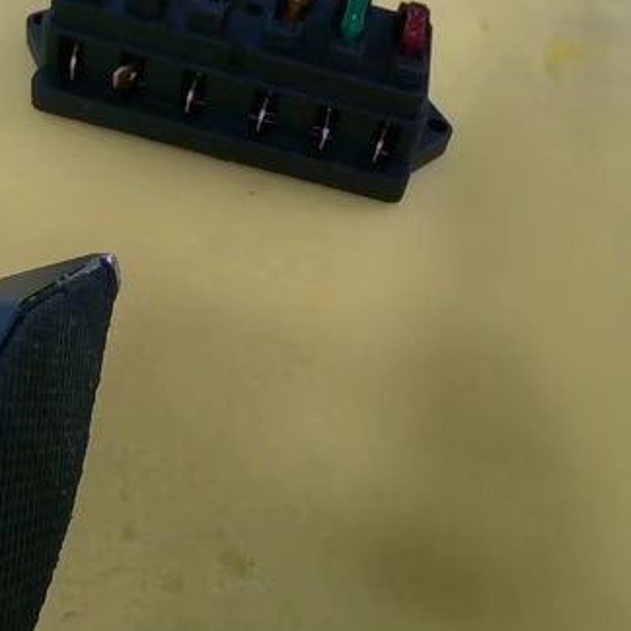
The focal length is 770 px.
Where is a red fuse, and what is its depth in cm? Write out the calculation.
Location: (415, 16)
Edge pixels: (414, 2), (414, 55)
Span in pixels = 55 - 2 = 53 px
Actual span ~ 1.3 cm
Distance from the camera = focal length * actual span / span in pixels = 770 * 1.3 / 53 = 18.9 cm
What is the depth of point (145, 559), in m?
0.129
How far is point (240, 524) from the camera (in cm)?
13.4
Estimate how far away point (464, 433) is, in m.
0.149
